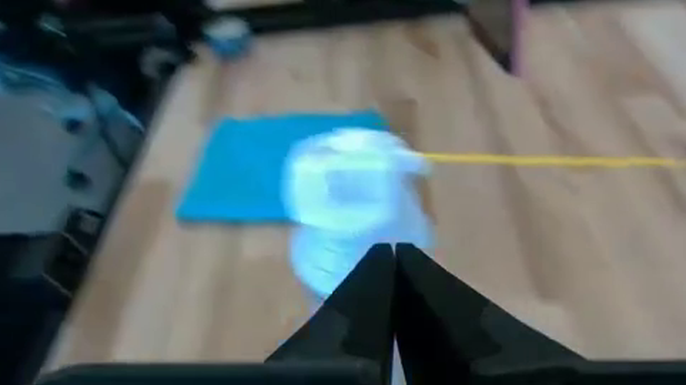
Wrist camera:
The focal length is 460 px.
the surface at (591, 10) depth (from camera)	62.1 cm.
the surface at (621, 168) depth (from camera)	42.4 cm.
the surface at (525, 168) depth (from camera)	44.0 cm.
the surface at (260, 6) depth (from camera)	72.8 cm.
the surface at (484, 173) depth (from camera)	44.4 cm.
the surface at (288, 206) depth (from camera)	44.1 cm.
